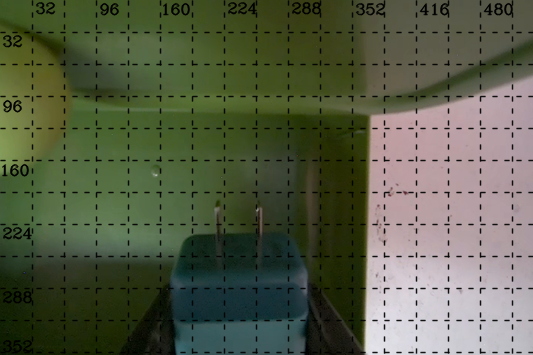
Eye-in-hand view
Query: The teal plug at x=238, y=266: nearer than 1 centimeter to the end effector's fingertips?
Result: Nope
